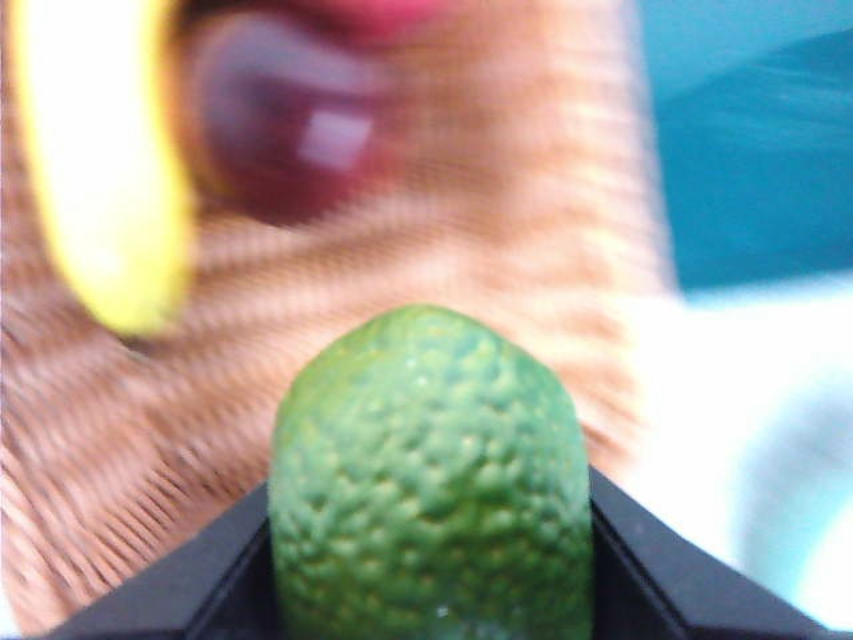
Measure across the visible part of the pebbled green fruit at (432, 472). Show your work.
Actual size ≈ 4.5 cm
Edges: (271, 472), (587, 472)
Apparent size = 587 - 271 = 316 px
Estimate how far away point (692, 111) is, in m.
0.259
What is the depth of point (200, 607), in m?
0.073
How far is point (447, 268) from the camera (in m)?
0.236
